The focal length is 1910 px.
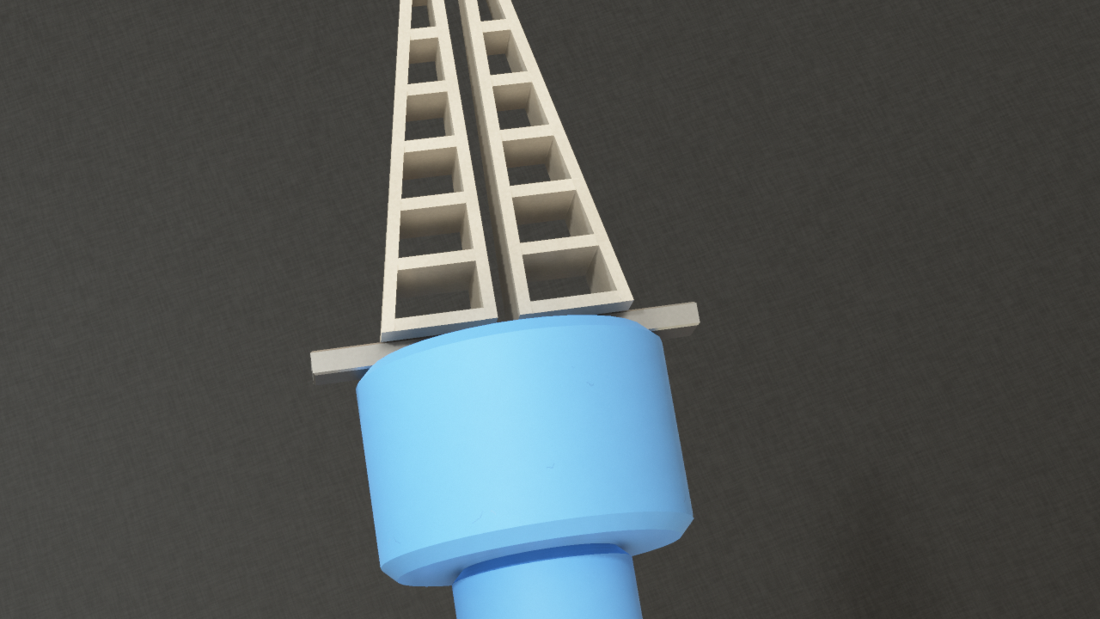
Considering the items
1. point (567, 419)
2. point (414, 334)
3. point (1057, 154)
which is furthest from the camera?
point (1057, 154)

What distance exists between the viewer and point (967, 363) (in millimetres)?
1376

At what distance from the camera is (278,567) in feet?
4.331

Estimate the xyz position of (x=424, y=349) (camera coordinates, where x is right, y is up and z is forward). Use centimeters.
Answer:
(-2.8, -0.9, 43.5)

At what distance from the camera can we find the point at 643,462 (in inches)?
17.06

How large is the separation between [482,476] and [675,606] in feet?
2.965

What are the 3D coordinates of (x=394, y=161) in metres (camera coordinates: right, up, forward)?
(-0.038, 0.036, 0.466)

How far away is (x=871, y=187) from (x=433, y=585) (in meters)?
1.013

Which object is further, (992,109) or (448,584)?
(992,109)

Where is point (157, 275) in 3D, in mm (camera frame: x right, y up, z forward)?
(-290, 25, 1412)

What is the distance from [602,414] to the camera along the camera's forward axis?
0.430m

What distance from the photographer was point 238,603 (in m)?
1.310

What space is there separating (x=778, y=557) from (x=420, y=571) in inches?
35.63

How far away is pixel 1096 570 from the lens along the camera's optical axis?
1313mm

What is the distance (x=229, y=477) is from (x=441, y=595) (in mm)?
174

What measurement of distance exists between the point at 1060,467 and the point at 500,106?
945mm

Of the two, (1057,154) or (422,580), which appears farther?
(1057,154)

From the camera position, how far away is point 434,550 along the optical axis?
42.7cm

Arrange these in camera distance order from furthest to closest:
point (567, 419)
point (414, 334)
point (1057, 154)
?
point (1057, 154), point (414, 334), point (567, 419)

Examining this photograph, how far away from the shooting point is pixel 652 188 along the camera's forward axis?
4.712ft

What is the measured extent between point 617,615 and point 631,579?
0.012m

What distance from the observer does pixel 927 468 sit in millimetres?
1344

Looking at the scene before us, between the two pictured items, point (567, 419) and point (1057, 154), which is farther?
point (1057, 154)
